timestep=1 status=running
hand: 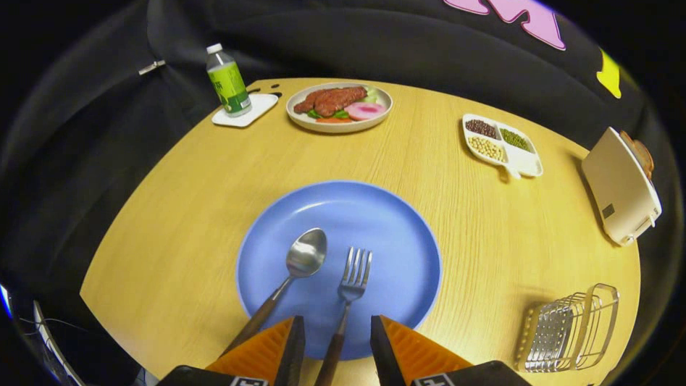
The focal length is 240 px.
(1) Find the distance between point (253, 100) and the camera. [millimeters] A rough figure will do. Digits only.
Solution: 538
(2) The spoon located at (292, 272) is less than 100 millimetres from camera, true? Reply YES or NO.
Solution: NO
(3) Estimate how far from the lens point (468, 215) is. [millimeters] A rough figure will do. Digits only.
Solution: 274
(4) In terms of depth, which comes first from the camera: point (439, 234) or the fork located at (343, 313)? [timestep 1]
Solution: fork located at (343, 313)
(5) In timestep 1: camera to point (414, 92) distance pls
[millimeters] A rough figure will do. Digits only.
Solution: 548
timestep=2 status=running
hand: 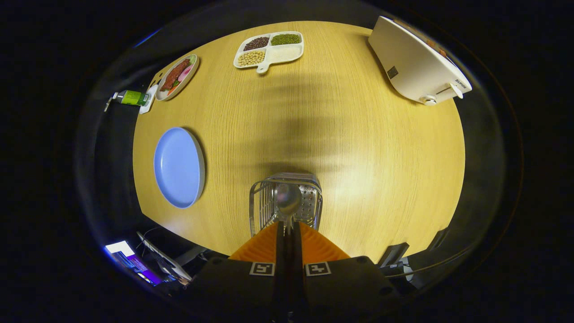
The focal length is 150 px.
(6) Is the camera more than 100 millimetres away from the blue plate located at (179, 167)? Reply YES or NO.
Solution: YES
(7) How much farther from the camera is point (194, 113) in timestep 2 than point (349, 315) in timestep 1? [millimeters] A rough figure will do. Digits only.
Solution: 85
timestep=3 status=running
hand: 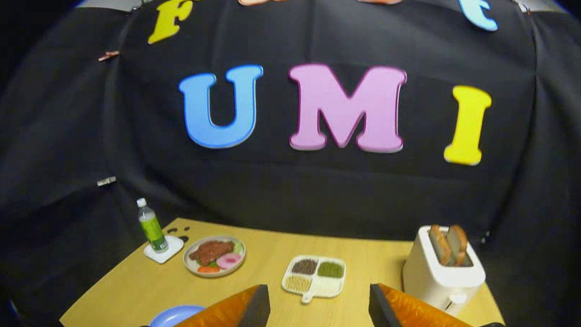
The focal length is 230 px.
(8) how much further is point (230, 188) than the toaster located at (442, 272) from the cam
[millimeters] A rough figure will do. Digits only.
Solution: 579
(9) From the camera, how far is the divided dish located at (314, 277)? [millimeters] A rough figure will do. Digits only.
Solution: 550
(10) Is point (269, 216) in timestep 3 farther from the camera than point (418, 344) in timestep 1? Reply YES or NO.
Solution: YES
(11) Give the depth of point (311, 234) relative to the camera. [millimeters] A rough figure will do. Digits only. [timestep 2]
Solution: 114
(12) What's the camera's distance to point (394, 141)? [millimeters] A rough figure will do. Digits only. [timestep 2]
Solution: 211
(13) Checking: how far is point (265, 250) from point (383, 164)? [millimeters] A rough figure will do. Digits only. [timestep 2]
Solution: 233
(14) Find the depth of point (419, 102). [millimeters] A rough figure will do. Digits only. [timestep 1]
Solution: 504
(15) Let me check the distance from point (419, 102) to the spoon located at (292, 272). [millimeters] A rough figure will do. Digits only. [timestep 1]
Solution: 497
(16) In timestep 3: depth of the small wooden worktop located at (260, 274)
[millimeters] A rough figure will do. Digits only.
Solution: 593
